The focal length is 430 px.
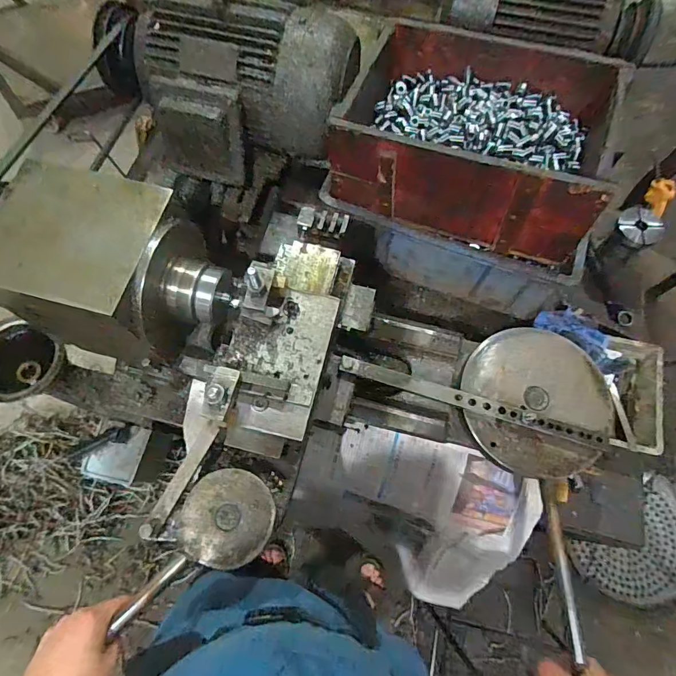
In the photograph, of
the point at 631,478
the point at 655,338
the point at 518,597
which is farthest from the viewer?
the point at 655,338

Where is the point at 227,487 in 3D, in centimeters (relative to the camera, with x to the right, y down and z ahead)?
(-12.1, 16.4, 47.3)

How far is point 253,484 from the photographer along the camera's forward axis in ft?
1.552

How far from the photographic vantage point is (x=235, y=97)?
57.4cm

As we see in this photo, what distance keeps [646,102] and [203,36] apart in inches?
77.76

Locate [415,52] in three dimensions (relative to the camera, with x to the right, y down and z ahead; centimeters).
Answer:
(11.7, -43.1, 65.3)

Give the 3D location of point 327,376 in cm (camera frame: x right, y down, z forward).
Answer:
(-1.3, 5.0, 55.5)

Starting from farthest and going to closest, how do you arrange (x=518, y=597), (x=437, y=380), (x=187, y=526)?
1. (x=518, y=597)
2. (x=437, y=380)
3. (x=187, y=526)

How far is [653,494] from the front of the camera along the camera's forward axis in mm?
1302

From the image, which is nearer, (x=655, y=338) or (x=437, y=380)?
(x=437, y=380)

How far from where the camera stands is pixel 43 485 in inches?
46.27

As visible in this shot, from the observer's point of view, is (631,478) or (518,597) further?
(518,597)

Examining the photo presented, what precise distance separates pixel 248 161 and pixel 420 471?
1.857 ft

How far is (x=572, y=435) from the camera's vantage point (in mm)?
521

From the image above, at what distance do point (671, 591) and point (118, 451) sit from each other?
152.1 centimetres

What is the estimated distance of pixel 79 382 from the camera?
27.49 inches

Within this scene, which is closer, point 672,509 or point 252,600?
point 252,600

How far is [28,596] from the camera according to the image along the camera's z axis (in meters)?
1.195

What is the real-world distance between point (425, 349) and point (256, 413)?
254 millimetres

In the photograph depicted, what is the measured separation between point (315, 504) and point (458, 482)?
77.1cm

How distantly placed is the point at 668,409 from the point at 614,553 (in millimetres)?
538

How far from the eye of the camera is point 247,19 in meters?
0.573

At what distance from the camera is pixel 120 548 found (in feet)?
4.079
